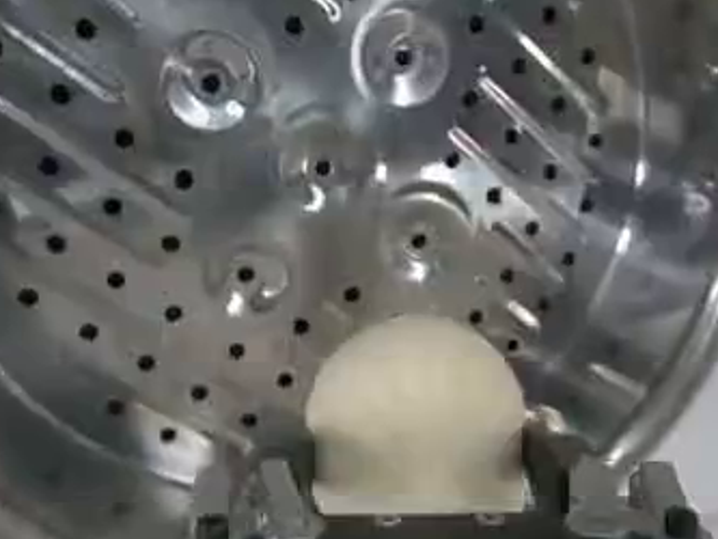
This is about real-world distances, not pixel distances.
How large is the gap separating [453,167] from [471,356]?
11.3 centimetres

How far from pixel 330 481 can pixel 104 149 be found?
141mm

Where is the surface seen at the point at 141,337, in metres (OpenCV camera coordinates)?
(-0.083, 0.026, 0.273)

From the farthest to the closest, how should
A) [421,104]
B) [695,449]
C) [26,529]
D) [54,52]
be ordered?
[695,449], [421,104], [54,52], [26,529]

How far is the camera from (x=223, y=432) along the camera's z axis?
0.289m

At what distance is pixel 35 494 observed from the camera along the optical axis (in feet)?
0.743

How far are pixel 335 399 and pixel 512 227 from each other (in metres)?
0.137

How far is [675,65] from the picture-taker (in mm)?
267

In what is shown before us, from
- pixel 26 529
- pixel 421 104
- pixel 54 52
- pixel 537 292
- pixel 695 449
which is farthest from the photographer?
pixel 695 449

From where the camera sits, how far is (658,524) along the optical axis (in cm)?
12.7

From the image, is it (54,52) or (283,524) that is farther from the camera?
(54,52)

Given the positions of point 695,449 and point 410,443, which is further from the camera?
point 695,449

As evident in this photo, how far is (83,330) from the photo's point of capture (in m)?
0.269

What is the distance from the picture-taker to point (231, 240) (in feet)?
0.890

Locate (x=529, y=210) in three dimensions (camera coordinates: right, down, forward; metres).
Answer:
(0.073, -0.025, 0.297)

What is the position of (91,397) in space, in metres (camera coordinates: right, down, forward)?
(-0.103, 0.049, 0.274)

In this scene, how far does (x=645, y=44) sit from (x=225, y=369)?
215mm

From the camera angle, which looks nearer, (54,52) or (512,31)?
(54,52)

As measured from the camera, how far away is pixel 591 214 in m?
0.300

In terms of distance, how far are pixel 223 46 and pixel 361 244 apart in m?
0.091

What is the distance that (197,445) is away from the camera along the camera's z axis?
28.9 centimetres

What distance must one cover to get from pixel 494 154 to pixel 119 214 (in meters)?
0.148

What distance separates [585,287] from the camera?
0.305 meters
